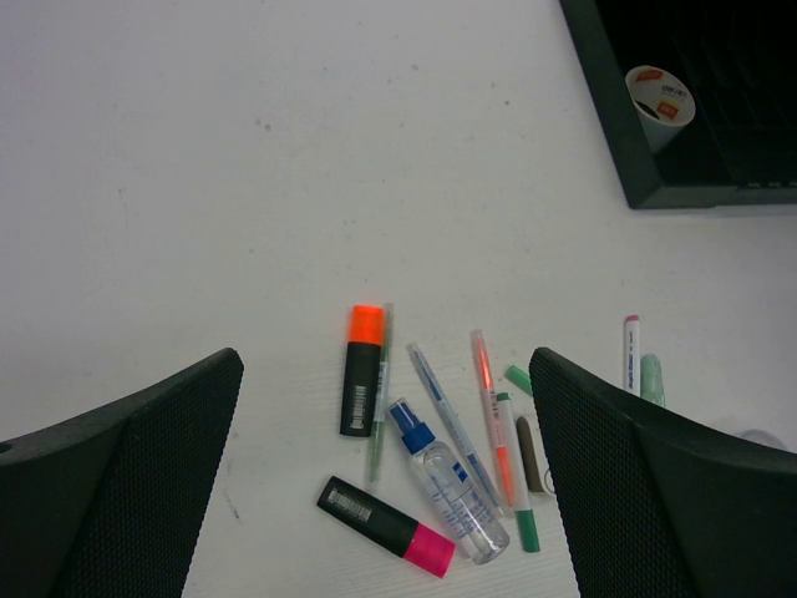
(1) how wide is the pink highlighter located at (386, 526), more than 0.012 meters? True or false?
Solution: True
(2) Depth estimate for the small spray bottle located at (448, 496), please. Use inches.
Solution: ~13.7 inches
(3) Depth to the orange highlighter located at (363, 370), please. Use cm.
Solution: ~37.8 centimeters
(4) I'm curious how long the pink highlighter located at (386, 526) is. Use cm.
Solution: ~10.3 centimeters
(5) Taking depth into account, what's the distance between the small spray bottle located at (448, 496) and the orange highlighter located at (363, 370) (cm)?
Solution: ~11.2 centimeters
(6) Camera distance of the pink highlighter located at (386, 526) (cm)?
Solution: ~34.0 centimeters
